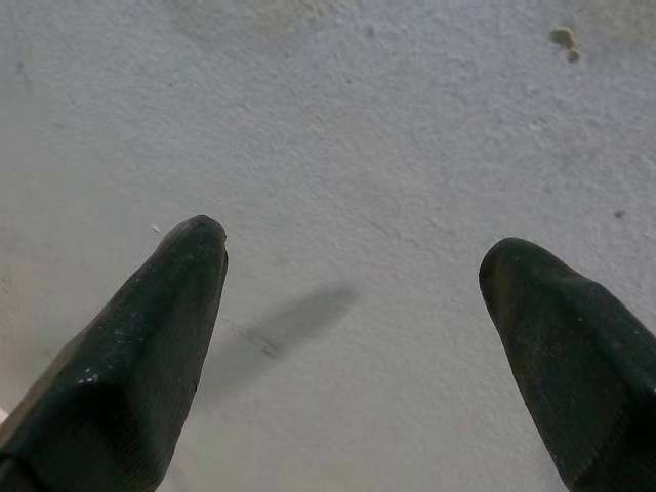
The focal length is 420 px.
Looking at this photo, is the point at (69, 198) or the point at (150, 304) farther from where the picture was taken?
=> The point at (69, 198)
Which is further into the scene, the point at (528, 259) or the point at (371, 222)?
=> The point at (371, 222)
What's the z-distance of the point at (155, 209) from the camera (cm)? No need to be exact.
=> Roughly 22 cm
Which has the lower depth value, the point at (484, 231) or the point at (53, 241)?
=> The point at (484, 231)
